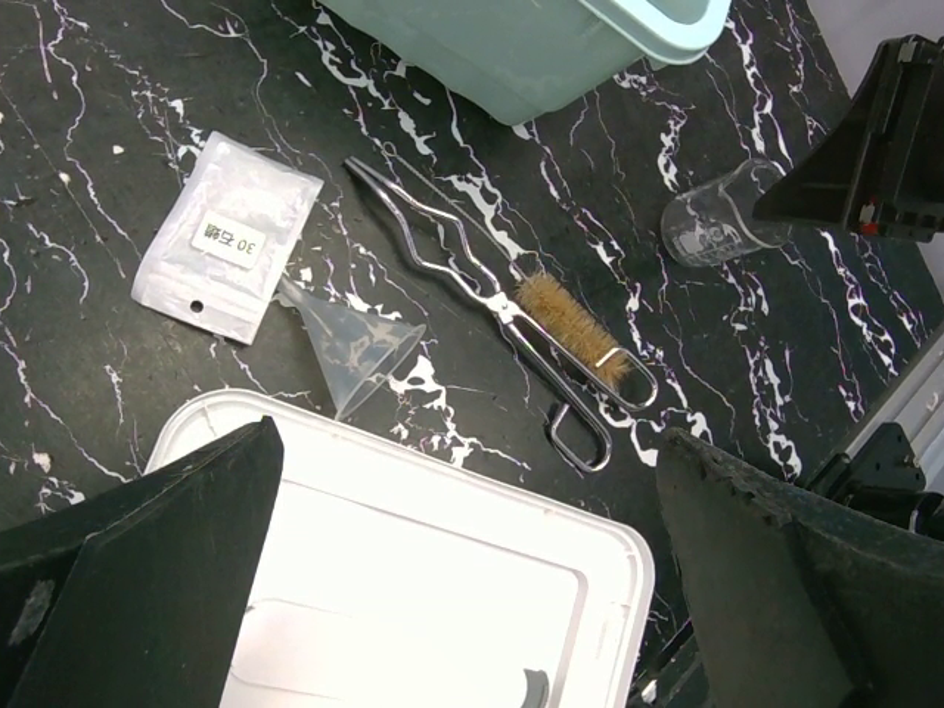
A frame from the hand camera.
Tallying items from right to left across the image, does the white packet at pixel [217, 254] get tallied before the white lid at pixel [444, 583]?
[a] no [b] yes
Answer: a
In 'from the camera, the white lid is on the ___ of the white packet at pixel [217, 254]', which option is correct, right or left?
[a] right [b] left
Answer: a
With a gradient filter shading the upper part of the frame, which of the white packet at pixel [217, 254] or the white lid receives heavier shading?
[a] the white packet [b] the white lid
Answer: a
